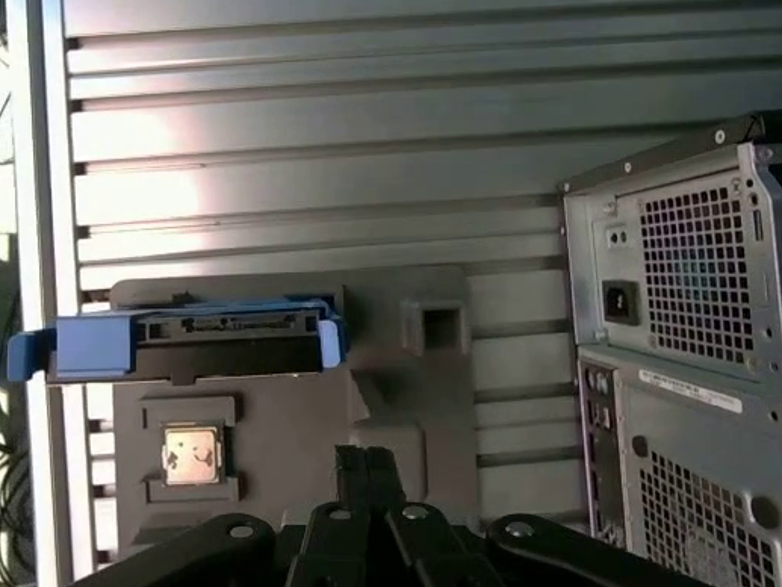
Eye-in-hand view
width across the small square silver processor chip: 3.2 centimeters
